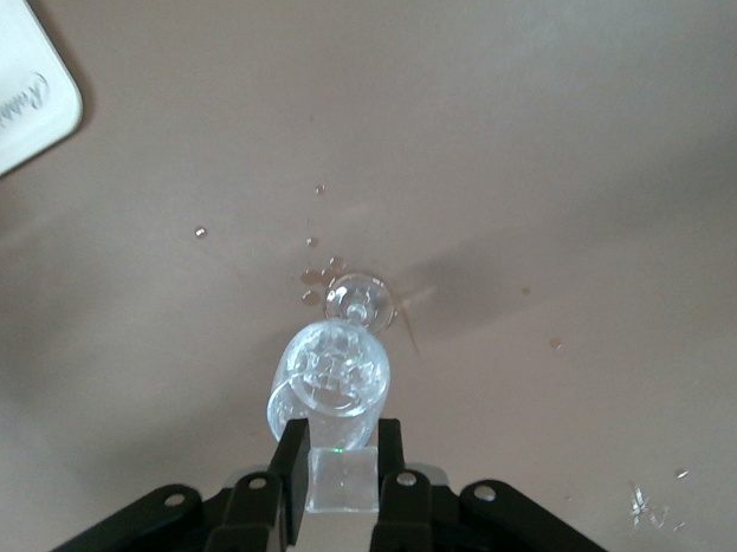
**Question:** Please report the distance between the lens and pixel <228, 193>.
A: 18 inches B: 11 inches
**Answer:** A

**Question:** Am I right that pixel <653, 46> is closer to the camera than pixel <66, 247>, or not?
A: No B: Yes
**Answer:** B

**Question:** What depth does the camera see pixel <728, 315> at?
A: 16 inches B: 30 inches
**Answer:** A

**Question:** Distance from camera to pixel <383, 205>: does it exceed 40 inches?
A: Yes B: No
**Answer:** B

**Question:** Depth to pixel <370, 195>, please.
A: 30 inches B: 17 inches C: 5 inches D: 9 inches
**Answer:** B

